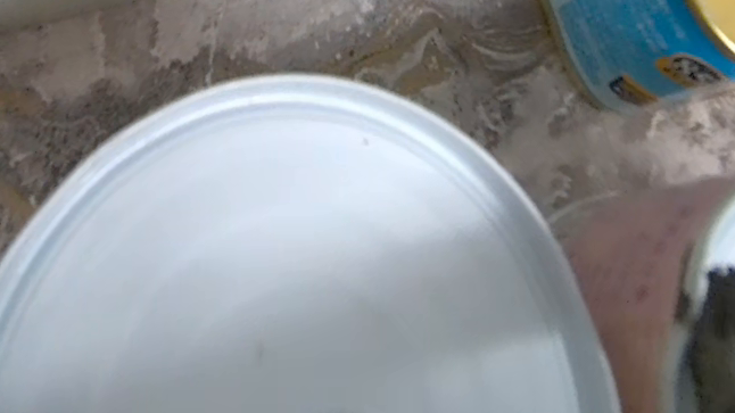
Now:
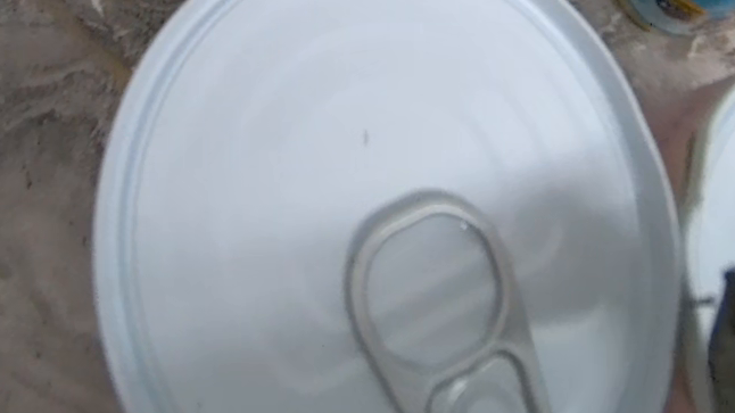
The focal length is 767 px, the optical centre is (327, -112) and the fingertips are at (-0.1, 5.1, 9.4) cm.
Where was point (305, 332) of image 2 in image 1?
out of view
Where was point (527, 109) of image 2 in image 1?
[454, 303]
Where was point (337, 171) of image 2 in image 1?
[224, 393]
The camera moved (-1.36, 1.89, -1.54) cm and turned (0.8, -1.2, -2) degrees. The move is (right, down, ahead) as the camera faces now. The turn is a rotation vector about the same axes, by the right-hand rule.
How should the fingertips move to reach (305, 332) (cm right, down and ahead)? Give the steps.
Match in image 1: out of view, so can't triangulate
Estimated depth ≈ 9.1 cm
Right of the camera ≈ -0.3 cm
Down from the camera ≈ 4.9 cm
Offset = (right, down, depth) - fingertips = (-0.3, 4.9, 9.1) - (-0.1, 5.1, 9.4) = (-0.2, -0.2, -0.3) cm
Would closing now pinch that exact spot? yes
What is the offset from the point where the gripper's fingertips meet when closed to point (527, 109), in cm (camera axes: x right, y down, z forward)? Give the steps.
Match in image 1: (454, 303)
Lens distortion: small
Corrected for the turn = (454, 303) rotated by (-0.8, 1.2, 2) degrees = (457, 323)
Shift in y = 323 - 109 = 214 px
Pixels from centre = 323 - (-112) = 435 px
Depth = (focal length · move down - pixels from centre · move ahead) / shift = (767 · 1.89 - 435 · (-1.54)) / 214 = (1449.63 - (-669.9)) / 214 = 2119.53 / 214 = 9.9 cm
Right of the camera ≈ 2.6 cm
Down from the camera ≈ 2.7 cm
Offset = (right, down, depth) - fingertips = (2.6, 2.7, 9.9) - (-0.1, 5.1, 9.4) = (2.7, -2.4, 0.5) cm
Would closing now pinch that exact spot? no
